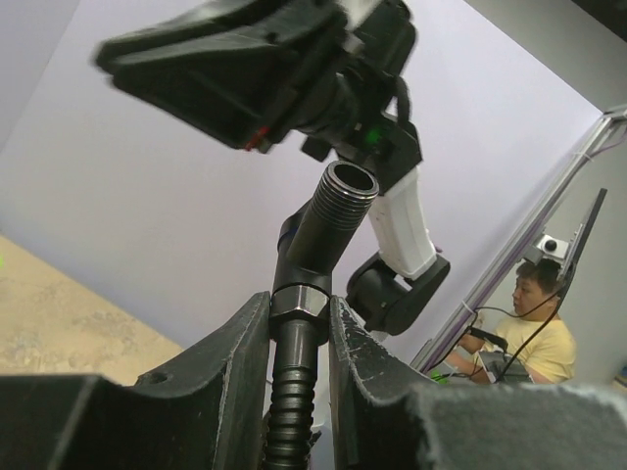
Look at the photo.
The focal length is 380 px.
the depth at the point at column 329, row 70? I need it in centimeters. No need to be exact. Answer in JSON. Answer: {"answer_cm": 24}
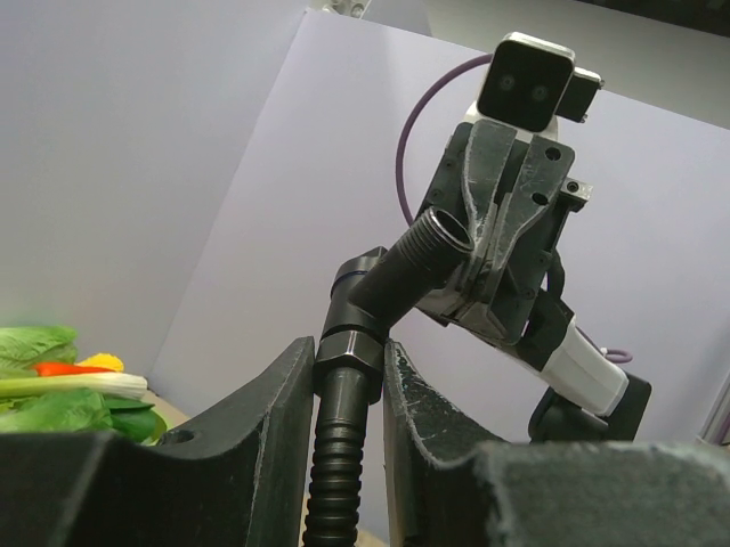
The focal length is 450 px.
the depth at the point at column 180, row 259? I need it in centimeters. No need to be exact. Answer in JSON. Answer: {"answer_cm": 97}
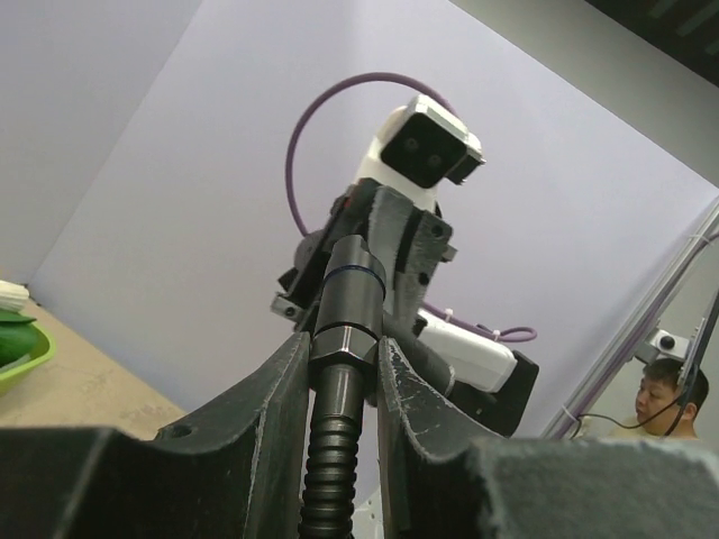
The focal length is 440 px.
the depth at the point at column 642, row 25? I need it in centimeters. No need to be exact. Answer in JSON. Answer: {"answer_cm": 232}
